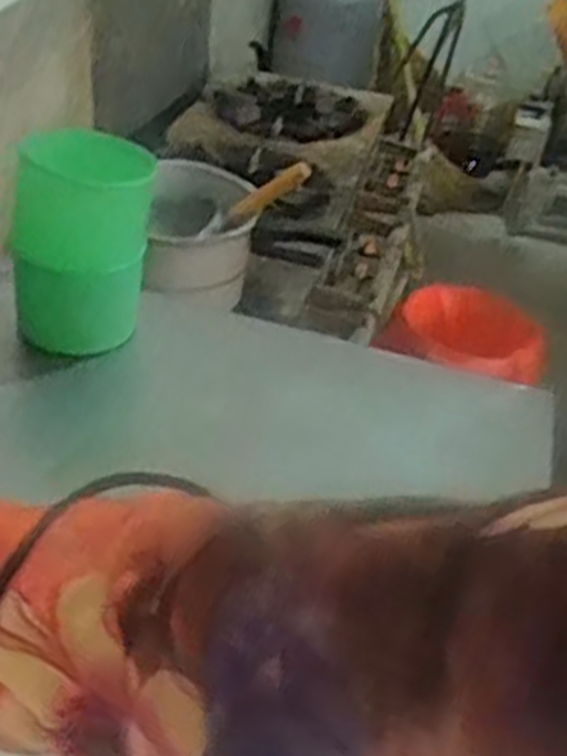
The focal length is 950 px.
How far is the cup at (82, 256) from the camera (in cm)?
73.2
